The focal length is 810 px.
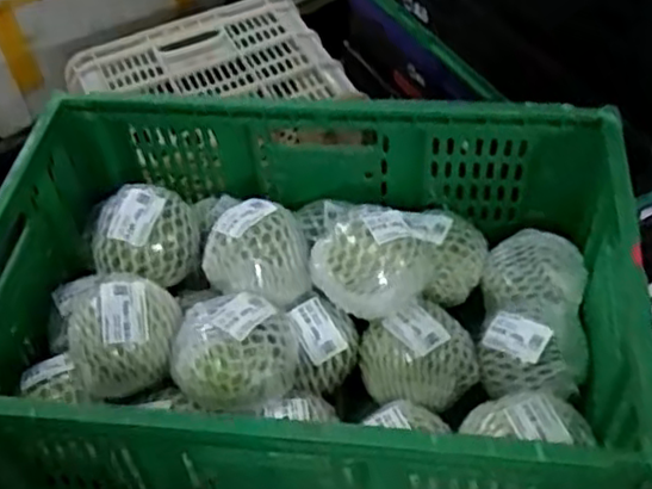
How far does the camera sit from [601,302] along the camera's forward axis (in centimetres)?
77.4

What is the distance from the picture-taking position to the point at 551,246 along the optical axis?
0.840 meters

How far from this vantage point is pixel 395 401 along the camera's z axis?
2.523 feet

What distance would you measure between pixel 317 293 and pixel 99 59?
2.177 ft

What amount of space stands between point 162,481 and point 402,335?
26.0cm

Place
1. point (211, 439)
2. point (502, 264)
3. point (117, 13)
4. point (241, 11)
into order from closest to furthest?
point (211, 439) → point (502, 264) → point (241, 11) → point (117, 13)

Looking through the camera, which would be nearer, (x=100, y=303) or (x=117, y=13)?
(x=100, y=303)

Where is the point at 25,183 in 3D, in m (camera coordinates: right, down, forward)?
(-0.312, -0.064, 0.833)

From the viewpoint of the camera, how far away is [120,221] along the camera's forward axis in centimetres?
79.1

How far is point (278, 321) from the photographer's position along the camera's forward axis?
2.372ft

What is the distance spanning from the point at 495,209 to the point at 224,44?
1.974 ft

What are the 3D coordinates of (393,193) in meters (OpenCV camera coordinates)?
(0.076, -0.057, 0.912)

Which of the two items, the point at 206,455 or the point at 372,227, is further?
the point at 372,227

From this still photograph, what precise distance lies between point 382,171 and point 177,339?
0.302 meters

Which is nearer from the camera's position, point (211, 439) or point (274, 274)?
point (211, 439)

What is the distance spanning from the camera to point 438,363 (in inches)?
30.15

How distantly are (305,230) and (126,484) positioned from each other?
304 millimetres

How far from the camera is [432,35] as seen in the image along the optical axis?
3.490ft

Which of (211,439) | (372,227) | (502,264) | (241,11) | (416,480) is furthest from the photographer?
(241,11)

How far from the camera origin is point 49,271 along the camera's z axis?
34.27 inches

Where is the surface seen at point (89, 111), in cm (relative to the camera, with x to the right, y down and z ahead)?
(-25.6, -14.4, 87.4)

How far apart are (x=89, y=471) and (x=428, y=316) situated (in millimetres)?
345

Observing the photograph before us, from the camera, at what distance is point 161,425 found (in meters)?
0.607
